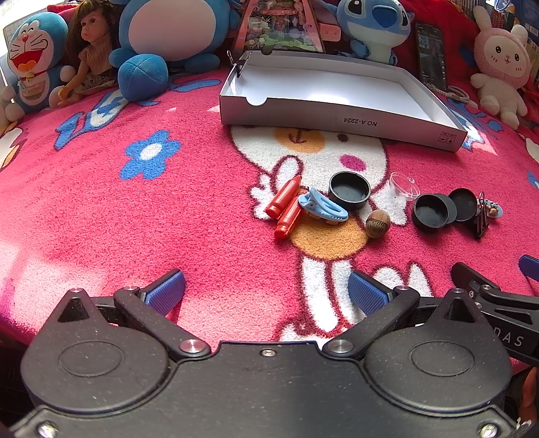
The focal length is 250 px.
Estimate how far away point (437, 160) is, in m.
0.239
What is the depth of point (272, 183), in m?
0.202
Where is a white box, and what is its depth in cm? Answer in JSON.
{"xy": [304, 90], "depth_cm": 32.2}
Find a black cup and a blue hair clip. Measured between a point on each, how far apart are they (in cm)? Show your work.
Black cup: pixel (349, 190), depth ≈ 19.3 cm
Blue hair clip: pixel (320, 207), depth ≈ 17.0 cm
Gap in the image plane ≈ 3.2 cm
Depth gap = 19.3 - 17.0 = 2.3 cm
Distance = √(gap in the image plane² + depth gap²) = √(3.2² + 2.3²) = 3.9 cm
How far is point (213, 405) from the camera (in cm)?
4.0
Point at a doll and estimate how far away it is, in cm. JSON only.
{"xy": [90, 43], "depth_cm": 31.4}
